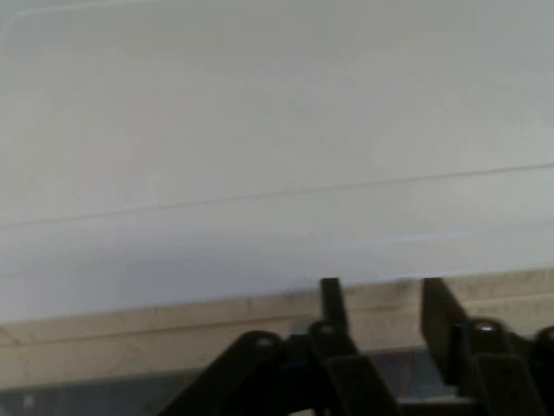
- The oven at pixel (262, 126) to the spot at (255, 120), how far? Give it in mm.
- 6 millimetres
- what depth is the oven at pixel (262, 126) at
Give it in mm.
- 272 millimetres
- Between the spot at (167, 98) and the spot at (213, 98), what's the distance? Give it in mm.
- 25 millimetres
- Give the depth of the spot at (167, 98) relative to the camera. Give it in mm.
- 296 millimetres
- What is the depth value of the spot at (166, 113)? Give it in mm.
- 287 millimetres
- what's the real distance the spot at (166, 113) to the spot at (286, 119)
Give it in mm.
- 62 millimetres
